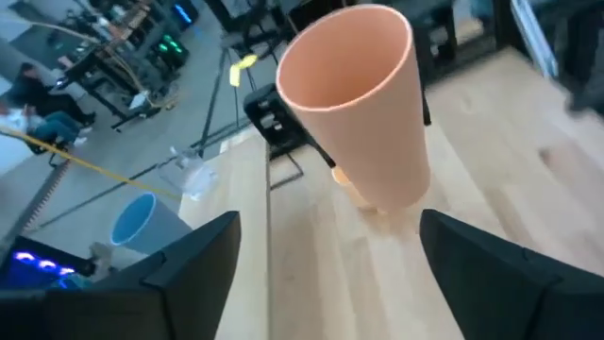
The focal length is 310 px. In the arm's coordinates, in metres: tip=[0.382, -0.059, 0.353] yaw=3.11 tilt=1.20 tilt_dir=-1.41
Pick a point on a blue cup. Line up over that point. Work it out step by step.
Blue cup: pixel (149, 227)
Spot straight below the gripper: below the image
Error right in the image ≈ -0.295 m
Error up in the image ≈ 0.172 m
Image right, in the arm's axes = (cos(yaw), sin(yaw)) = (cos(3.11), sin(3.11)) = (-1.000, 0.032)
Image up, in the arm's axes = (-sin(yaw), cos(yaw)) = (-0.032, -1.000)
Move = error right × image right + error up × image up = -0.295 × (-1.000, 0.032) + 0.172 × (-0.032, -1.000) = (0.289, -0.181) m
New position = tip + move = (0.382, -0.059) + (0.289, -0.181) = (0.671, -0.240) m
Length of the move = √(0.289² + (-0.181)²) = 0.341 m
Already lined up (within 0.02 m)? 0.341 ≥ 0.02, so no
